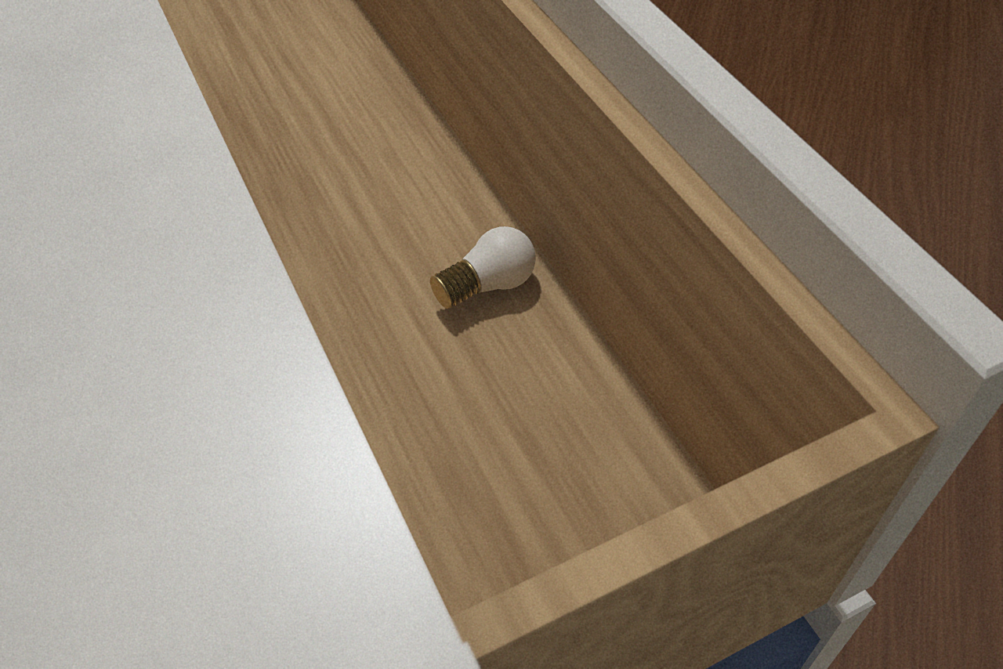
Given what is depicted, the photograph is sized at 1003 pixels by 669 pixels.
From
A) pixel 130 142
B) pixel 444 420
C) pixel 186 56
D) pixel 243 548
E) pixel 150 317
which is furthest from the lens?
pixel 186 56

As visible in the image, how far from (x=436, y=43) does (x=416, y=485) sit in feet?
0.541

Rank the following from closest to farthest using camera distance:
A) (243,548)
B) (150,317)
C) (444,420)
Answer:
(243,548) < (150,317) < (444,420)

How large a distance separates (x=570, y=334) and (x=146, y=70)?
14.9 centimetres

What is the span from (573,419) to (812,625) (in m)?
0.092

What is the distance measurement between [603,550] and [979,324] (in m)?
0.077

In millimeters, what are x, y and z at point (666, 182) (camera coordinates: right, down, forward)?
(38, -36, 214)

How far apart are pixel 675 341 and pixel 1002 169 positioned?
99.7 centimetres

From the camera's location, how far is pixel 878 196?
1037 millimetres

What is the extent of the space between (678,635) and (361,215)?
0.189 metres

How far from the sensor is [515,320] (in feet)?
0.954

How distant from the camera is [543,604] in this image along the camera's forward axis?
0.150 m

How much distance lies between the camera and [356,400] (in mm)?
273

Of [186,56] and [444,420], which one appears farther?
[186,56]

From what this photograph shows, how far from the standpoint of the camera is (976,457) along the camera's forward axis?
2.702ft

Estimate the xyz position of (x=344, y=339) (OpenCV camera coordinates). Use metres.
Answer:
(-0.049, 0.002, 0.288)

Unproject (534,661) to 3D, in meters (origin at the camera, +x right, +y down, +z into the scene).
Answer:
(0.006, 0.057, 0.159)

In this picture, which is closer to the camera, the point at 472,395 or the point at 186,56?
the point at 472,395

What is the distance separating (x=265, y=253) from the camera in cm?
15.0

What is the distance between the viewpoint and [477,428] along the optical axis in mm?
266

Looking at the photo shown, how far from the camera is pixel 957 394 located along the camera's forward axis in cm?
16.2

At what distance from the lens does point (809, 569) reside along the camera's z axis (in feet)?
0.661

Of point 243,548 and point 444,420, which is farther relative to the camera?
point 444,420
